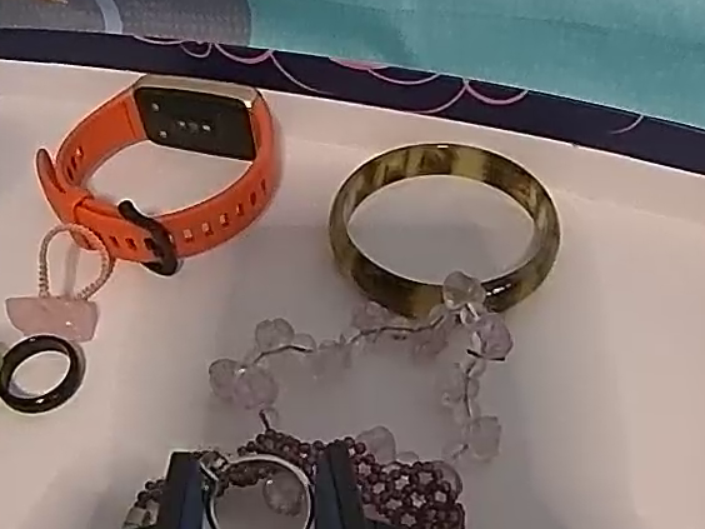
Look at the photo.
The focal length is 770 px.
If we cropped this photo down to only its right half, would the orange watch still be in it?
no

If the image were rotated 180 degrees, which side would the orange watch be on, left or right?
right

